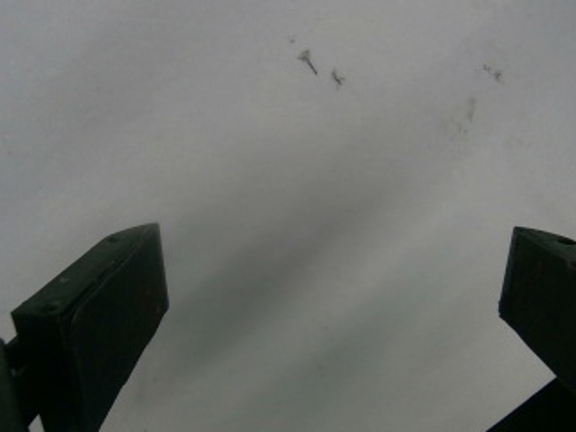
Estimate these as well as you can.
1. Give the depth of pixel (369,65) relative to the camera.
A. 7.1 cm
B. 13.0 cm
B. 13.0 cm
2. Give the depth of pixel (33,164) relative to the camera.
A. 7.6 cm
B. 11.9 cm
B. 11.9 cm
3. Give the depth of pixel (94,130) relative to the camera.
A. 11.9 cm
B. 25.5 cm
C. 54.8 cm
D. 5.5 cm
A. 11.9 cm
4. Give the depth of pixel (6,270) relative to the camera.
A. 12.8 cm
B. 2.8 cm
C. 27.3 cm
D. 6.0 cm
A. 12.8 cm
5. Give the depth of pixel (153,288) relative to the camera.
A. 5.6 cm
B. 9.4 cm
B. 9.4 cm
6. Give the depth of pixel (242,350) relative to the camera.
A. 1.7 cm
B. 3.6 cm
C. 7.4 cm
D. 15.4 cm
D. 15.4 cm
